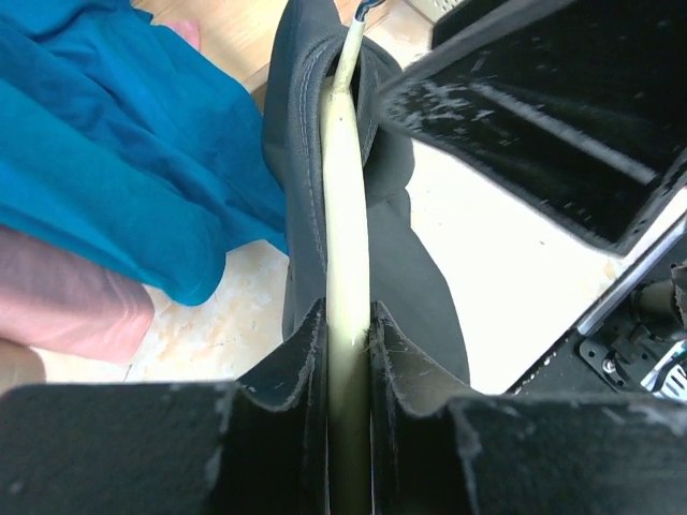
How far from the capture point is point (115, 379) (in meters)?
0.44

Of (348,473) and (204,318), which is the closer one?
(348,473)

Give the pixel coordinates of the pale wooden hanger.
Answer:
(346, 215)

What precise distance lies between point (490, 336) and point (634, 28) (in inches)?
16.14

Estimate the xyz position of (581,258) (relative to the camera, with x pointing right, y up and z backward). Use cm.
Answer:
(26.4, 0.0, -47.4)

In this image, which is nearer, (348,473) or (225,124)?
(348,473)

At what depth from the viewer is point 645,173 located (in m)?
0.09

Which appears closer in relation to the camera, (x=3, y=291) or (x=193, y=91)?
(x=3, y=291)

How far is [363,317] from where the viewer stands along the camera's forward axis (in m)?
0.12

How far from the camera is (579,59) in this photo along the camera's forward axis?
0.284 ft

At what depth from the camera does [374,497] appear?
0.320 ft

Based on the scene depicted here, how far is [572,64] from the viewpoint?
0.09 metres

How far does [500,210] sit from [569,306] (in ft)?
0.43

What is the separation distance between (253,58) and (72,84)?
201mm

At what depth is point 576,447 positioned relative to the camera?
0.03 m

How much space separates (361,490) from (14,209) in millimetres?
165

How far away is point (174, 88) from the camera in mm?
444

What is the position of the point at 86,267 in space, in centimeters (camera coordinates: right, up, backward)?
(-14.6, -0.5, -23.1)
